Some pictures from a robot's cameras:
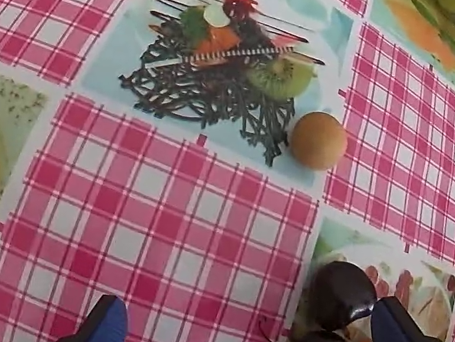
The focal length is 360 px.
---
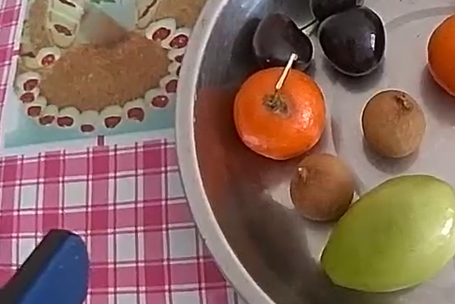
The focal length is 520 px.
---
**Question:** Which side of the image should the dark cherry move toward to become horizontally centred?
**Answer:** left

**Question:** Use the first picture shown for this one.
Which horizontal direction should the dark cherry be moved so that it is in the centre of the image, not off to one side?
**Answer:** left

